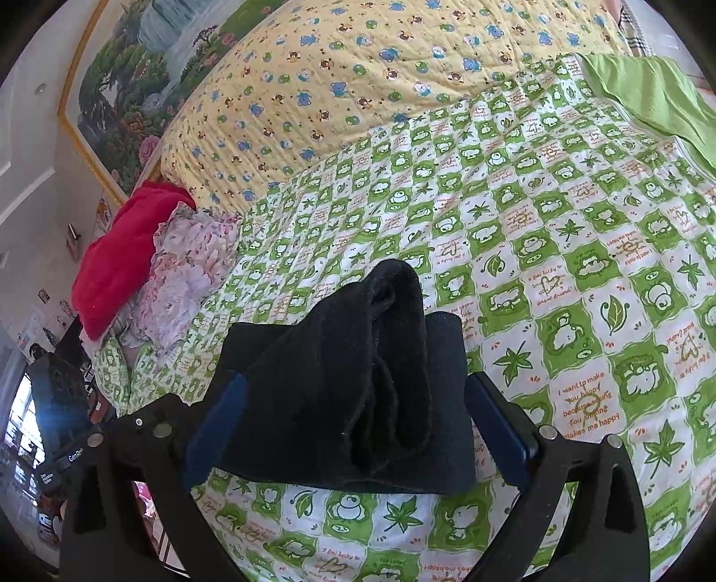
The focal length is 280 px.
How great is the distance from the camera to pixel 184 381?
0.40 metres

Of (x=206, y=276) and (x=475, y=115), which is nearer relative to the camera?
(x=475, y=115)

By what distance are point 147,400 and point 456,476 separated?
592 mm

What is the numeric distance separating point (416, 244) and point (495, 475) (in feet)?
0.80

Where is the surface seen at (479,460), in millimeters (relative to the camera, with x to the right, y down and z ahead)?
(74, 98, 130)

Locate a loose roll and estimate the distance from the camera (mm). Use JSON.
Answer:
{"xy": [394, 313], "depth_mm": 151}

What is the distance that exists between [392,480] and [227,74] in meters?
0.80

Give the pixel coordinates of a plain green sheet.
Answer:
(649, 89)

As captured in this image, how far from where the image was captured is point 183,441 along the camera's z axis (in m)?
0.06

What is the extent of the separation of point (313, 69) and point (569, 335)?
0.60 meters

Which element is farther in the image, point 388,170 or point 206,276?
point 206,276

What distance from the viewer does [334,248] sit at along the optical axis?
39.9 centimetres

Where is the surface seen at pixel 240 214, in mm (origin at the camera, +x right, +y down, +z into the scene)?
(-313, -222, 688)

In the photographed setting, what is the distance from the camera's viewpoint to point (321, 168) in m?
0.53

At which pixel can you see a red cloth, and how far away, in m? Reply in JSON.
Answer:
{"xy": [121, 255], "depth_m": 0.524}

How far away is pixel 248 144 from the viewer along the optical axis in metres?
0.56

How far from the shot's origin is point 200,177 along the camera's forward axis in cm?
63.1

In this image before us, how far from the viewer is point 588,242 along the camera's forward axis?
0.515ft

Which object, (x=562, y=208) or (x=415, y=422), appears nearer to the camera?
(x=415, y=422)

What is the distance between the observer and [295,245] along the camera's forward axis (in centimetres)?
47.3
